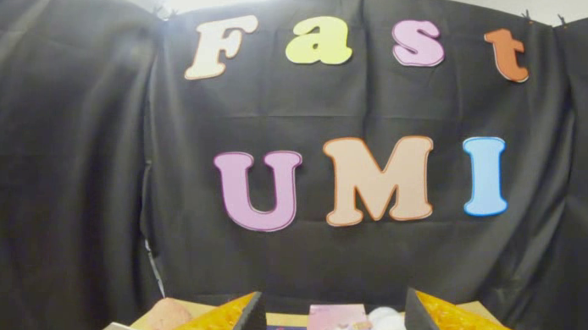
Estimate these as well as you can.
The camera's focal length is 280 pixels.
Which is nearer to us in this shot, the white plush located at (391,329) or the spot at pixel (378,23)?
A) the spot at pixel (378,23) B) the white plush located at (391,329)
B)

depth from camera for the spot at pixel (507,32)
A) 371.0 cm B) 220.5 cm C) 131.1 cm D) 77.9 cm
D)

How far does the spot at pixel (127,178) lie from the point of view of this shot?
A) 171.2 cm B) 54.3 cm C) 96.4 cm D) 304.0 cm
C)

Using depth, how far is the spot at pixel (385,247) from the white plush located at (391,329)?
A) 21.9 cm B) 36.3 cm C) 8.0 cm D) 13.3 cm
B)

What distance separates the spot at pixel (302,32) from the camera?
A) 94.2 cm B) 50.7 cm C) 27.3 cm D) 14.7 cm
A)

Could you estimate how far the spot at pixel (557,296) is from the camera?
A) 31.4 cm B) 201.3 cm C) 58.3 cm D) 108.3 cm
C)

